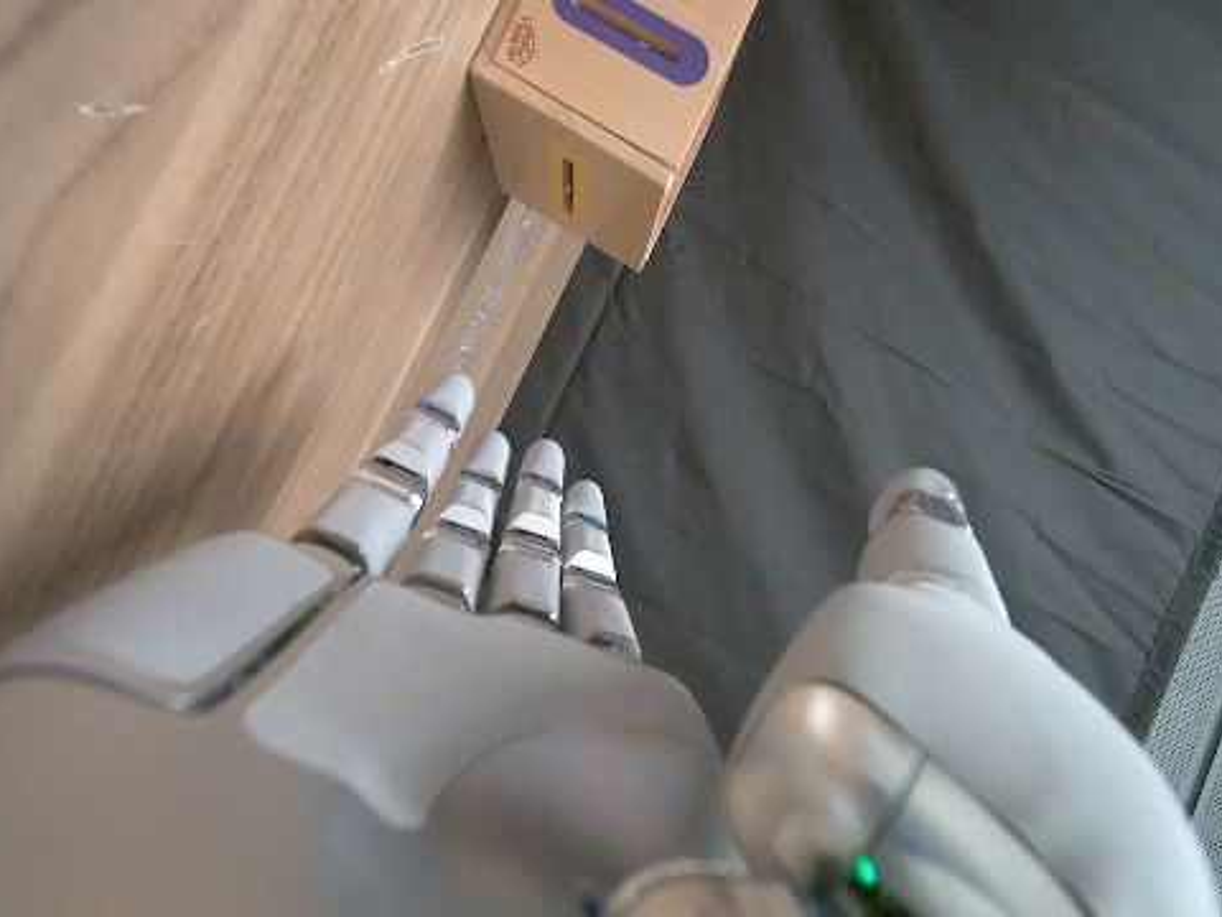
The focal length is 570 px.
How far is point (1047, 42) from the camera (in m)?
0.703
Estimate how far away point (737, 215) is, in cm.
67.6
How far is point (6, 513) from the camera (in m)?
0.123
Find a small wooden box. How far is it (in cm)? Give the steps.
Location: (604, 95)
Edges: (481, 40), (700, 136)
Apparent size = sqrt((700 - 481)**2 + (136 - 40)**2) = 239 px
Real size ~ 9.3 cm
Depth = focal length * real size / apparent size = 570 * 9.3 / 239 = 22.2 cm
